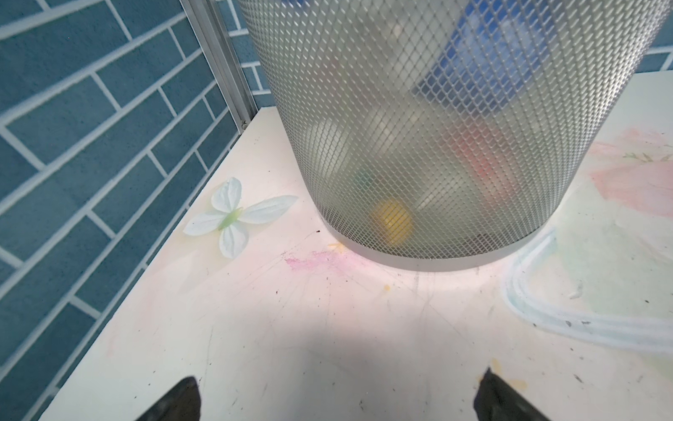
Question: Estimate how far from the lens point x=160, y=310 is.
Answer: 9.2 in.

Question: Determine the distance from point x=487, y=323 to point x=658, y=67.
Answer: 16.0 in.

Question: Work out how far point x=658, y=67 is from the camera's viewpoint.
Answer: 13.7 in.

